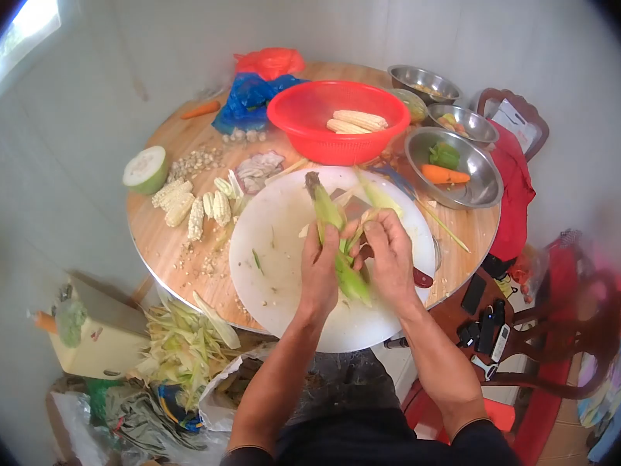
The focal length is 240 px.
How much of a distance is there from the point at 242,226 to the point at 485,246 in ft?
1.947

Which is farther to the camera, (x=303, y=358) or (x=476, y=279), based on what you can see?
(x=476, y=279)

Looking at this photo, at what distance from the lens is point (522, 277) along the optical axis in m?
1.043

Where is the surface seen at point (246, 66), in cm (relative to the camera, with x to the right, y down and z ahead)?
(-29.7, -78.7, 89.8)

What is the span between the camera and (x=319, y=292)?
31.2cm

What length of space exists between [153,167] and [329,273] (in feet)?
1.897

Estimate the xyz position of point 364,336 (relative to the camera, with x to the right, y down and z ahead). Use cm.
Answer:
(9.3, 17.8, 37.8)

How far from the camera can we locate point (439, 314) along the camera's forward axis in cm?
68.4

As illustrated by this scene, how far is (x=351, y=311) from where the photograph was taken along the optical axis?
1.319ft

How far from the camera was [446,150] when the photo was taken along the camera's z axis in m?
0.592

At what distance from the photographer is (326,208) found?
1.100 ft

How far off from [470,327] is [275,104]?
95.3 cm

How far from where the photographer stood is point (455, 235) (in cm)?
50.6

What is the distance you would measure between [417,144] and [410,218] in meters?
0.254

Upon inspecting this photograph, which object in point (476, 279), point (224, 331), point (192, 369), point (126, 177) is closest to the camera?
point (224, 331)

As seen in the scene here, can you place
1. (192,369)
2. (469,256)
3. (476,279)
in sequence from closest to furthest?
(469,256)
(192,369)
(476,279)

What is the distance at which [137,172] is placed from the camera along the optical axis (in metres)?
0.550

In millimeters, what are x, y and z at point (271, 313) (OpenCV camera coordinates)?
(-69, 144, 405)

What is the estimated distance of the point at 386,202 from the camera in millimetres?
503

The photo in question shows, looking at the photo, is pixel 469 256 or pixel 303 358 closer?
pixel 303 358

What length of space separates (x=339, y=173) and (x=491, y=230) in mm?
443

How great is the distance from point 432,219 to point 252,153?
20.72 inches
